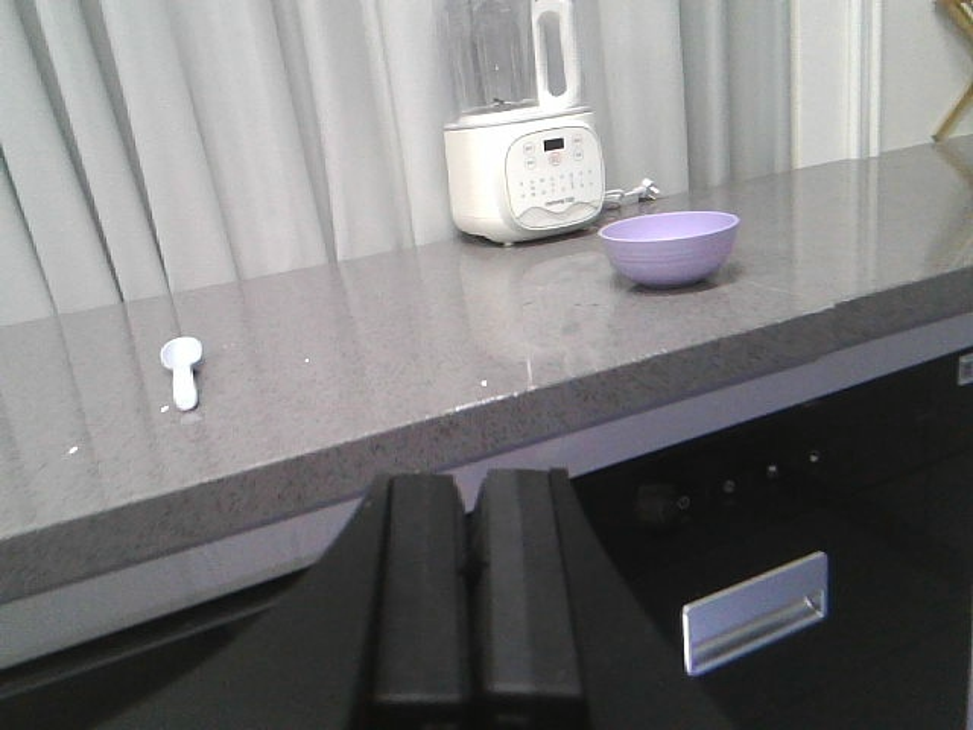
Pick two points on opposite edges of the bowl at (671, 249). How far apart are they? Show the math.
True size ≈ 11.8 cm
Endpoints: (605, 249), (730, 249)
Size in pixels = 730 − 605 = 125 px
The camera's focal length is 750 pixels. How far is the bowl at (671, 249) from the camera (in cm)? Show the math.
Distance = focal length × true size ÷ size in pixels = 750 × 11.8 ÷ 125 = 70.8 cm
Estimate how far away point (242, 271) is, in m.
1.116
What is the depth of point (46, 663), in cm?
47.7
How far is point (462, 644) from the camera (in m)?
0.082
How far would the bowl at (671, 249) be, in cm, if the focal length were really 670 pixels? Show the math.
Distance = focal length × true size ÷ size in pixels = 670 × 11.8 ÷ 125 = 63.2 cm
